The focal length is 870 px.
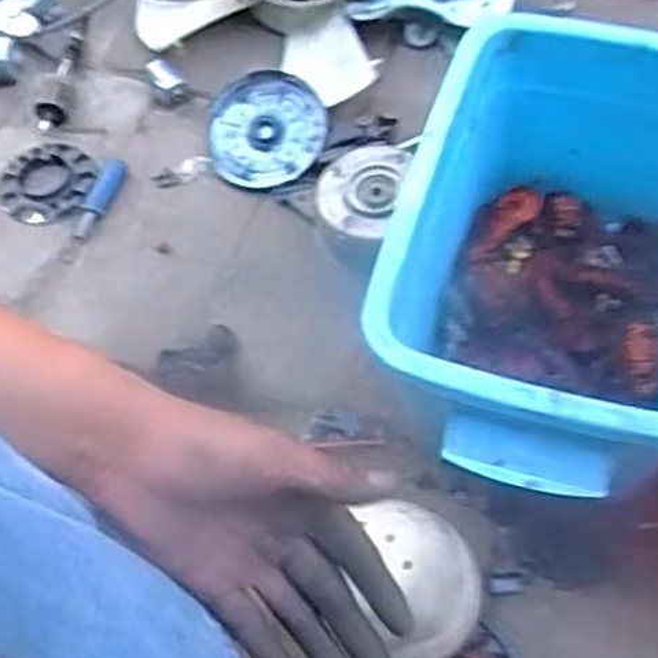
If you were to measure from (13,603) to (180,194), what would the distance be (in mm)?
487

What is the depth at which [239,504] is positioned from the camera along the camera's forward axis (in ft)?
1.320

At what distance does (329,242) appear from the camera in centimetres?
66.5

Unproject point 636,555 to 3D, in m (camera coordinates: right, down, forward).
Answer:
(0.190, 0.140, 0.520)

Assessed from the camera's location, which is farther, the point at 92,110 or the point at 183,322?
the point at 92,110

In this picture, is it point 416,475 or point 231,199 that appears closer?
point 416,475

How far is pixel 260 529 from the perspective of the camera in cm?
40.5

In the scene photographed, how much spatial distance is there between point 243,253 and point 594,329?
27.2cm

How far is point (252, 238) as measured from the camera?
26.80 inches

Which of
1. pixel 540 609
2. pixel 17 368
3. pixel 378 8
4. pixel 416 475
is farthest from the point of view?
pixel 378 8

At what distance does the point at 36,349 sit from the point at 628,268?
395 millimetres

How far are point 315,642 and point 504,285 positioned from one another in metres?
0.280

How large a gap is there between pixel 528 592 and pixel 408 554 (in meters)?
0.112

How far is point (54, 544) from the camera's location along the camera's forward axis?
0.949 ft

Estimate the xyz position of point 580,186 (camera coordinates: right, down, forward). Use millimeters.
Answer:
(180, -103, 616)

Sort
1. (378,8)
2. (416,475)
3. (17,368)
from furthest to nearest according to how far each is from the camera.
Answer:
1. (378,8)
2. (416,475)
3. (17,368)

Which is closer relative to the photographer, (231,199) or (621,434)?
(621,434)

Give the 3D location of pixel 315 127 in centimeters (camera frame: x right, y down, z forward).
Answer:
(-1.0, -16.2, 70.4)

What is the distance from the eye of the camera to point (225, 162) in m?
0.714

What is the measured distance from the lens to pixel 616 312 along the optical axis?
567 millimetres

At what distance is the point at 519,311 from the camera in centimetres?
57.0

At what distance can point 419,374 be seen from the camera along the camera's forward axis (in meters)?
0.424

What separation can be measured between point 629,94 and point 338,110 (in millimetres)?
245
